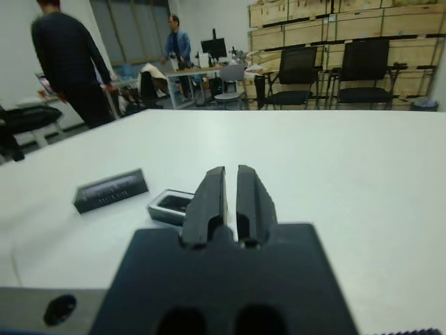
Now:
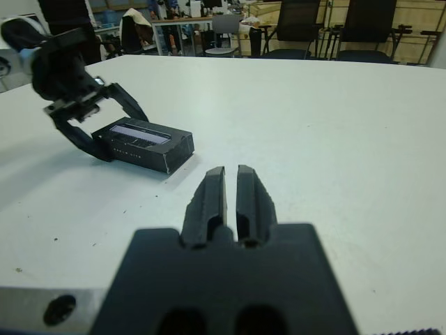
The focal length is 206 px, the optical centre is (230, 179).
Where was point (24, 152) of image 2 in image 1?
[73, 213]
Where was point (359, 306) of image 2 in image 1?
out of view
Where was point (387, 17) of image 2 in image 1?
[382, 57]
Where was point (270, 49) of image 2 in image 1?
[274, 92]
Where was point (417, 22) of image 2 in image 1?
[411, 59]
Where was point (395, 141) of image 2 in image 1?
[411, 195]
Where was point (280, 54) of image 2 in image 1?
[283, 96]
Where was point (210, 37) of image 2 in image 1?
[217, 83]
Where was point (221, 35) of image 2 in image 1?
[227, 81]
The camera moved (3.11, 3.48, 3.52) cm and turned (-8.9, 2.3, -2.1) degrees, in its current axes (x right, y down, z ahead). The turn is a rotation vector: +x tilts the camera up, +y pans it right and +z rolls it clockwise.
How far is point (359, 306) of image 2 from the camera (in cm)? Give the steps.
Match in image 1: out of view, so can't triangulate
Depth by eye ≈ 12.7 cm
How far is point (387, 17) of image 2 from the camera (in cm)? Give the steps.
Match in image 1: (382, 57)
Lens distortion: too large to triangulate
Depth by eye ≈ 194.2 cm
